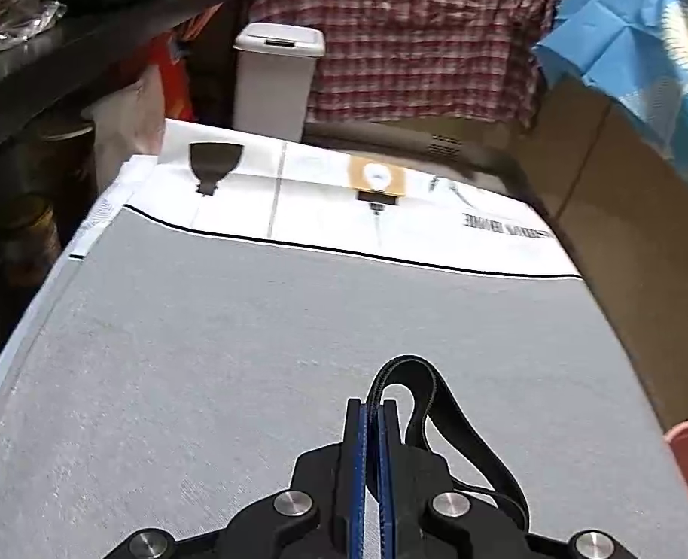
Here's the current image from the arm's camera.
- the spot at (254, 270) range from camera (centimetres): 35.1
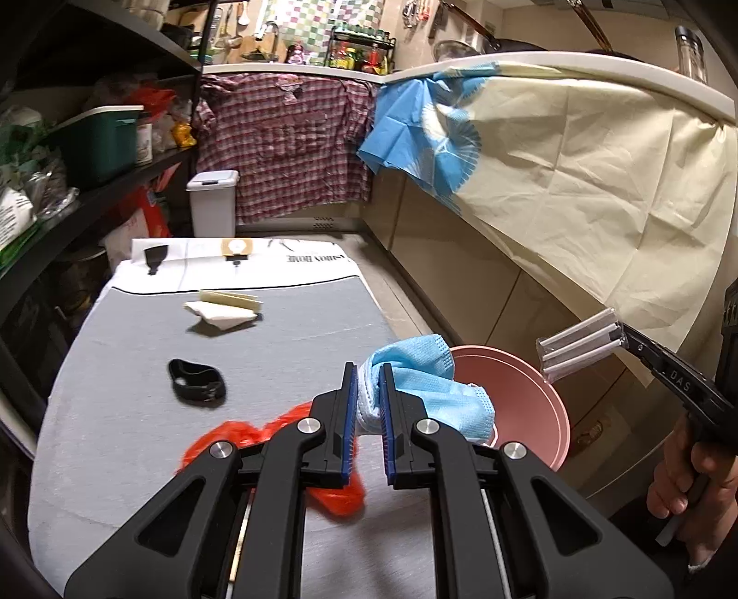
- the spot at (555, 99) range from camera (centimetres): 32.4
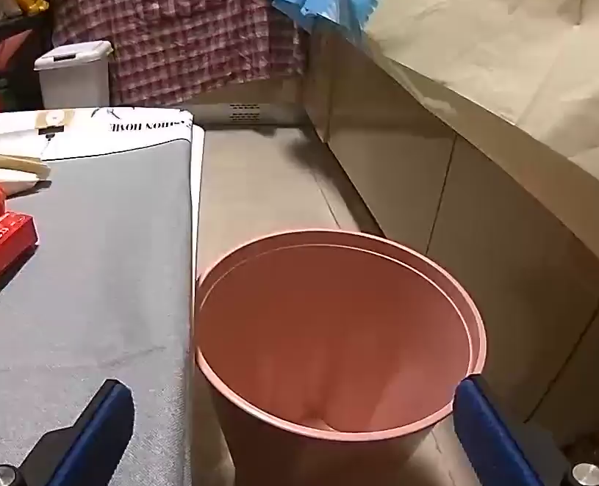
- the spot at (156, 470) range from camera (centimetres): 18.7
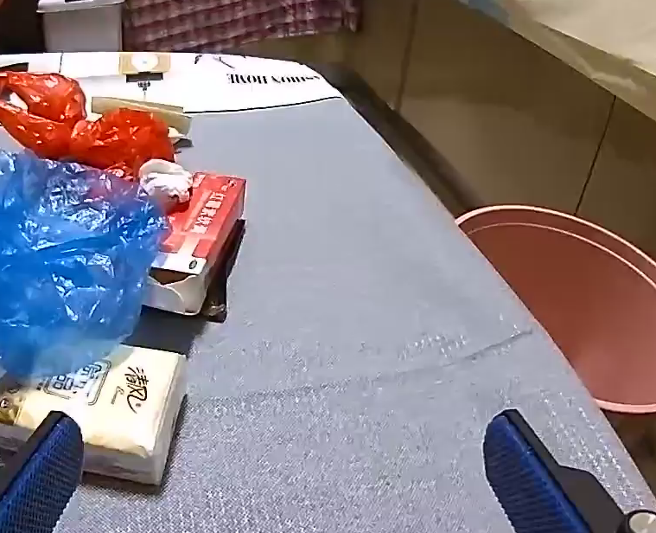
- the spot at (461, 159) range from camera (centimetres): 94.2
